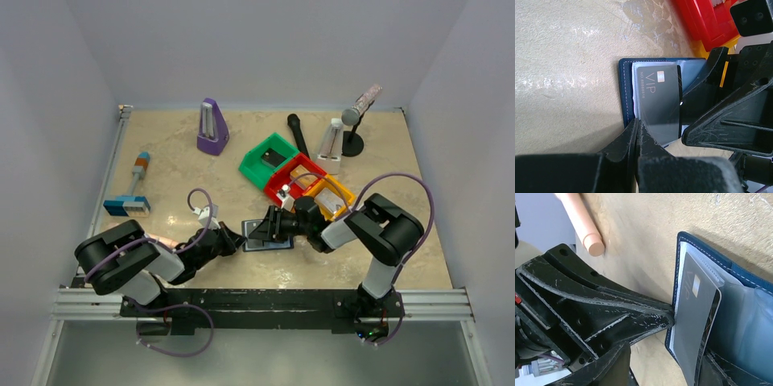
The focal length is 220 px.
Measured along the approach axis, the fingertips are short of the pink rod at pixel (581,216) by 26.5cm.
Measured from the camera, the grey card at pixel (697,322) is 12.7cm away.
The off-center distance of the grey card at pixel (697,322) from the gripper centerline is 2.2cm right.
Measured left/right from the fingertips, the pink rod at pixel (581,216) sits 12.8cm left.
